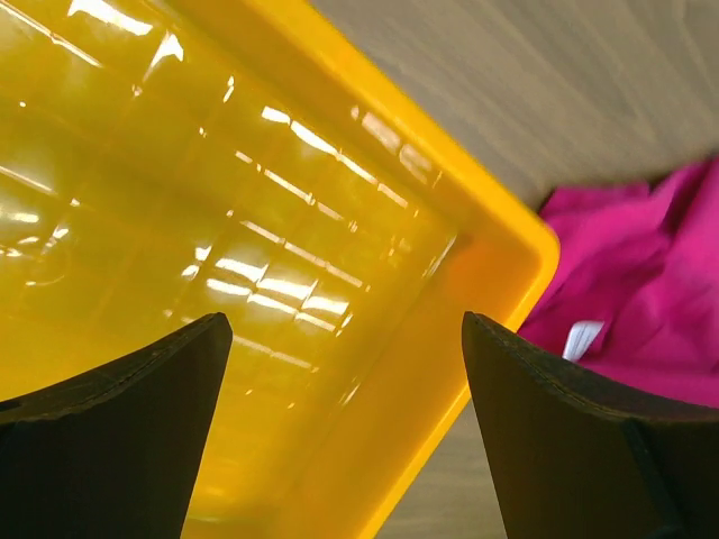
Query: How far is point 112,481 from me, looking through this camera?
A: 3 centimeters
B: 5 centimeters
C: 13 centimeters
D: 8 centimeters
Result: D
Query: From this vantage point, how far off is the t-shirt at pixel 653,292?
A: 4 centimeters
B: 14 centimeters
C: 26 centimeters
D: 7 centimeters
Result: C
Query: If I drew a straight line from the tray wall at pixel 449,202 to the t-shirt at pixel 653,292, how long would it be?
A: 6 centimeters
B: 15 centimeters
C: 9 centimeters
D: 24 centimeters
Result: B
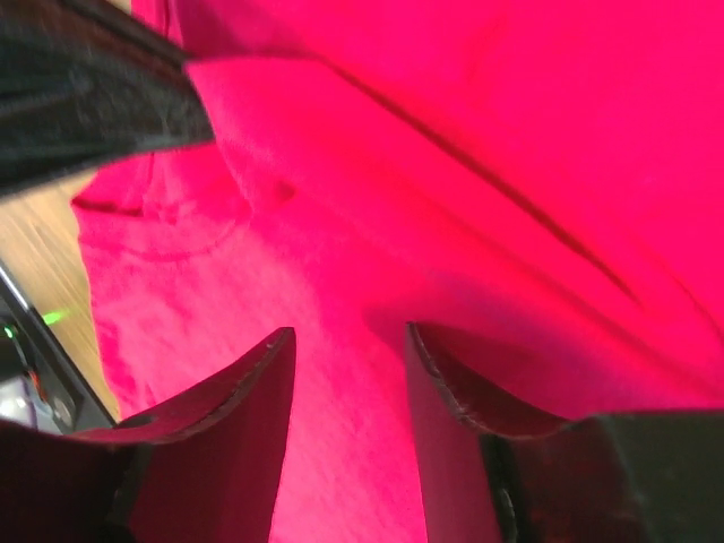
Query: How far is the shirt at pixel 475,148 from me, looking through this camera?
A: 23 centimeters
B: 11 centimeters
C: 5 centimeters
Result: B
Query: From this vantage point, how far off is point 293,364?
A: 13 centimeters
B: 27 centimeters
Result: A
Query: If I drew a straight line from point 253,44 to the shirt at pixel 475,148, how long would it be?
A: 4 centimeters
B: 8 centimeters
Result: B
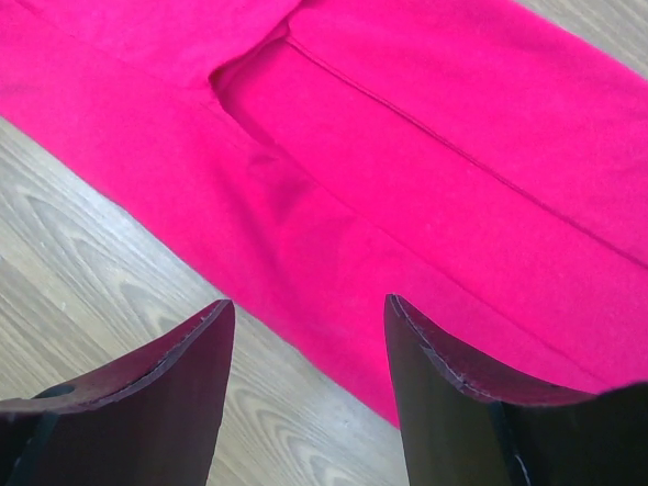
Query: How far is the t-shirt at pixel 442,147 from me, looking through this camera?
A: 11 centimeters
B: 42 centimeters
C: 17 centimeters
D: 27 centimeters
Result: D
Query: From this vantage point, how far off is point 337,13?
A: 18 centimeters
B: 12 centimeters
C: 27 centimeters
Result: C
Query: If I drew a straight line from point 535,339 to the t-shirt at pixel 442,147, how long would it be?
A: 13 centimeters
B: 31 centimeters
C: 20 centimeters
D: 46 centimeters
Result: A
